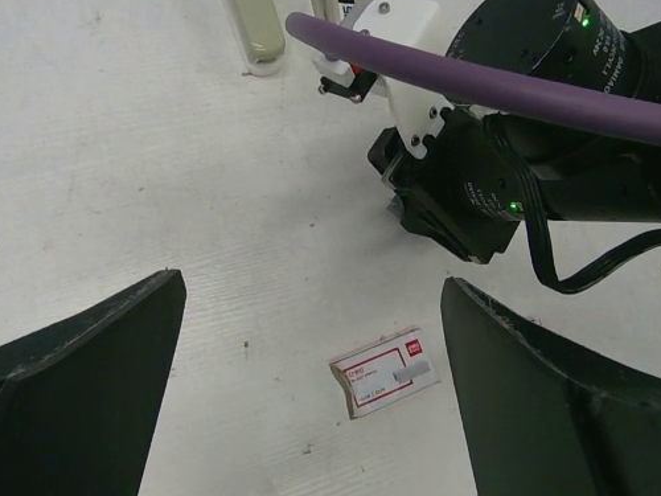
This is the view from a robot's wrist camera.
[request] Give the pixel coordinates of the small red-and-white staple box. Answer in JSON.
[reply] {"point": [386, 369]}
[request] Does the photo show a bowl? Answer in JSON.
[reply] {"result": false}
[request] please estimate depth for the surface at (144, 103)
(Unit: centimeters) Round it. Answer in JSON.
[reply] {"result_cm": 38}
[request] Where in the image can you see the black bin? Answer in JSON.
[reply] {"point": null}
